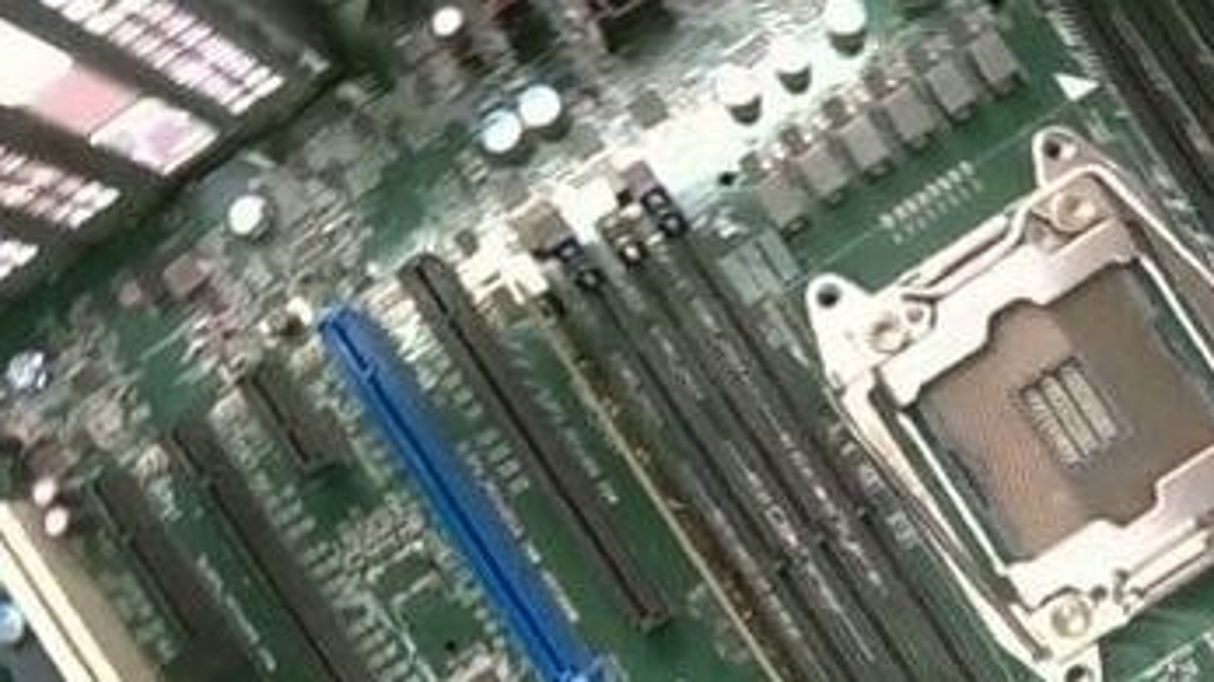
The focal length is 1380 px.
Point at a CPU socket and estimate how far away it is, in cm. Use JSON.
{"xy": [1061, 393], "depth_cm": 28.5}
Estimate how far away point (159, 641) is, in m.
0.29
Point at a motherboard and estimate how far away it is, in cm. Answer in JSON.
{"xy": [872, 382], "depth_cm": 28.7}
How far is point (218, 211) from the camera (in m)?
0.29
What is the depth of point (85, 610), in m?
0.28
